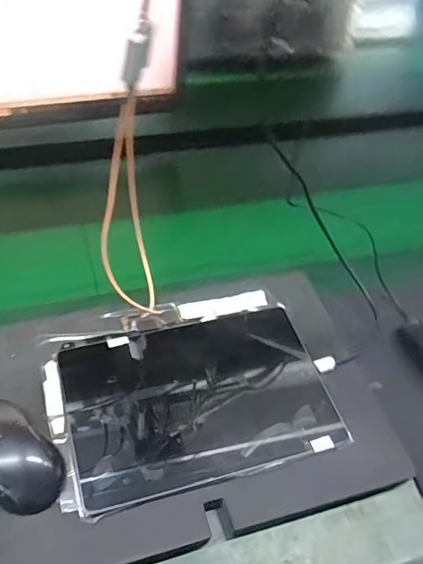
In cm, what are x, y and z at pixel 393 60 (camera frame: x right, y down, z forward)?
(66.1, -80.3, 191.0)

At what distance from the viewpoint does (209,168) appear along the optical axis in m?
0.868

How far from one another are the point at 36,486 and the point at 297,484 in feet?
0.760

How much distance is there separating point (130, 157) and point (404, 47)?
5.635ft

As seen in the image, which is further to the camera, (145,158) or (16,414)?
(145,158)

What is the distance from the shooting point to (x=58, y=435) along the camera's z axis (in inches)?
16.82

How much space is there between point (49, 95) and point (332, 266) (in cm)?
47.9

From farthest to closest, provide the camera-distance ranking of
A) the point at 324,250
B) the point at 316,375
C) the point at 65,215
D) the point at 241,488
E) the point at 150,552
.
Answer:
1. the point at 65,215
2. the point at 324,250
3. the point at 316,375
4. the point at 241,488
5. the point at 150,552

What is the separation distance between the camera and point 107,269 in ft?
1.715

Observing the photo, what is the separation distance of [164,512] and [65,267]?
386 mm

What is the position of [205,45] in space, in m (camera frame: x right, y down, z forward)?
(-0.018, -0.552, 1.198)

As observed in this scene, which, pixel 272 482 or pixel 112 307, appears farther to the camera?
pixel 112 307

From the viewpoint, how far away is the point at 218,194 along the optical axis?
87.6 cm

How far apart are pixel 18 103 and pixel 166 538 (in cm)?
63.1

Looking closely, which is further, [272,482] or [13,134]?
[13,134]

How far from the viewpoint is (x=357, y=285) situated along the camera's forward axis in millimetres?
605

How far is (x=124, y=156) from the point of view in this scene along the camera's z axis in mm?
506

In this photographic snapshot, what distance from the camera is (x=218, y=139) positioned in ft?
2.792

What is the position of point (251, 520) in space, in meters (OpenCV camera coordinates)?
(0.036, 0.210, 0.406)

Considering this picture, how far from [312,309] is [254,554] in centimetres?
27.3

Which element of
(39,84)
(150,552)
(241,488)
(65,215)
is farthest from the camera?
(65,215)

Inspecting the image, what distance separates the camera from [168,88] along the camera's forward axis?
770 mm

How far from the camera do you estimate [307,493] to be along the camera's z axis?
423 millimetres
